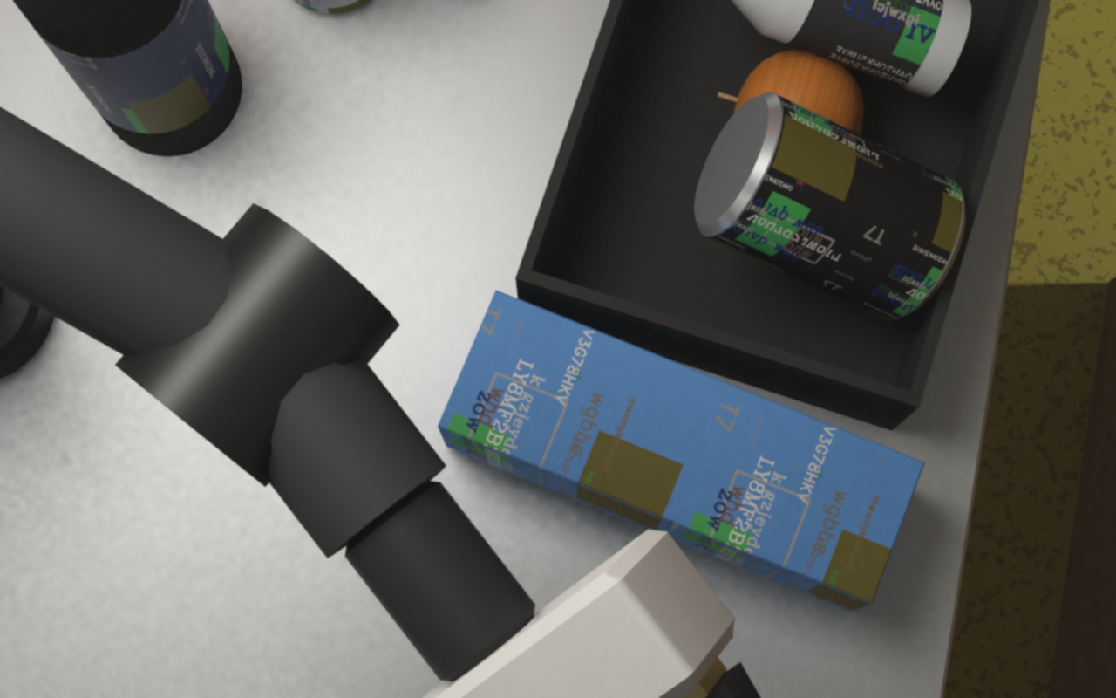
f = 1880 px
how far apart the box at [680, 453] and the can at [829, 207]
I need it in m. About 0.134 metres apart.
what is distance between the surface at [681, 105] and the surface at [860, 80]
I need it in m. 0.096 metres
Distance, the surface at [255, 467] to the surface at [881, 393]? I need it in m. About 0.375 metres apart.
Can you tell how far the can at [829, 207] is from the camera? I need it in m. Close to 0.856 metres.
Measure the straight-line distance from the surface at [170, 103] to the surface at [138, 393]. I need it in m. About 0.152 metres, straight-line.
How far does the box at [680, 453] lie from the point of view of this shot? I need it in m. Maybe 0.883 metres.
